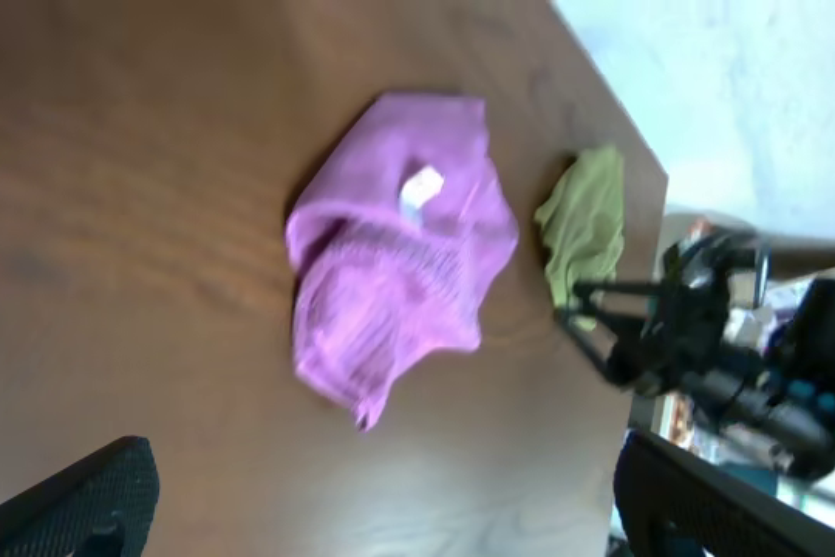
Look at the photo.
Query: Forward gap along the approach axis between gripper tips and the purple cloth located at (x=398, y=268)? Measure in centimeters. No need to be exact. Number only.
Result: 19
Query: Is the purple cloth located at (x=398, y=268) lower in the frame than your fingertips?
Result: no
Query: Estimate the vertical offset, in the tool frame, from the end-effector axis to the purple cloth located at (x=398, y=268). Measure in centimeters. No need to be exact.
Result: 5 down
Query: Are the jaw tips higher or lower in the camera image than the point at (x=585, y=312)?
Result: lower
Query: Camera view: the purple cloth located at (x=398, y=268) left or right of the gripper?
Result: right
